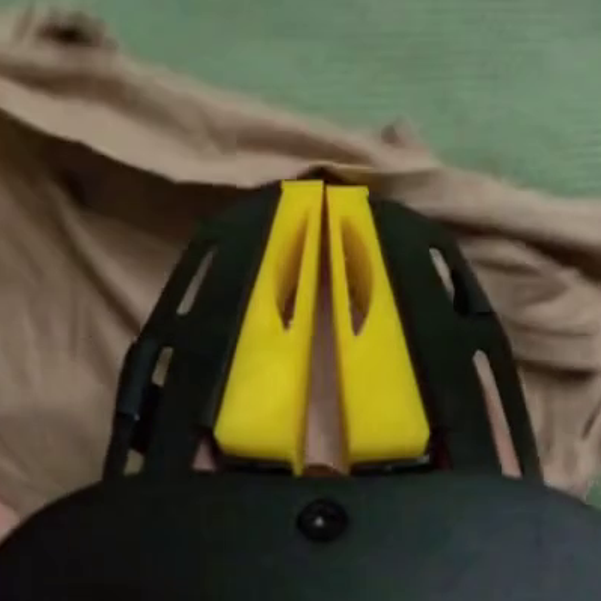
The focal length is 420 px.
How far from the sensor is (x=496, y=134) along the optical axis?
0.182m

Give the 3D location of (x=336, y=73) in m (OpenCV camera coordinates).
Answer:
(0.017, -0.111, 0.186)

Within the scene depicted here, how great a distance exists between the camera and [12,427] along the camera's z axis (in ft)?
0.773

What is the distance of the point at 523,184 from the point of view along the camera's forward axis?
184 mm

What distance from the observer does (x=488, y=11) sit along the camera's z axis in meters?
0.169

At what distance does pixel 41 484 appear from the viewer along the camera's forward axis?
9.55 inches

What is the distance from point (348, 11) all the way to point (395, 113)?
6.0 centimetres

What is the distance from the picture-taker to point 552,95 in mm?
174

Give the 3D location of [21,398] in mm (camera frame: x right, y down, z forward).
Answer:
(-169, 67, 230)

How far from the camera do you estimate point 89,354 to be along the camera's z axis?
0.732ft

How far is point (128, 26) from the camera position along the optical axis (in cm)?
18.9

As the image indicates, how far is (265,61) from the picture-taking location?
18.8cm

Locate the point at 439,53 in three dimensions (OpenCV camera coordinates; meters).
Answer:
(0.069, -0.121, 0.177)

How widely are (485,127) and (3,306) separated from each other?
29.1 cm

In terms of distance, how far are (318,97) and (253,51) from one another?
0.042m

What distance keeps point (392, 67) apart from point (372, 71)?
0.010 meters

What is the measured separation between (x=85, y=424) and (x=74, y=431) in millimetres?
11
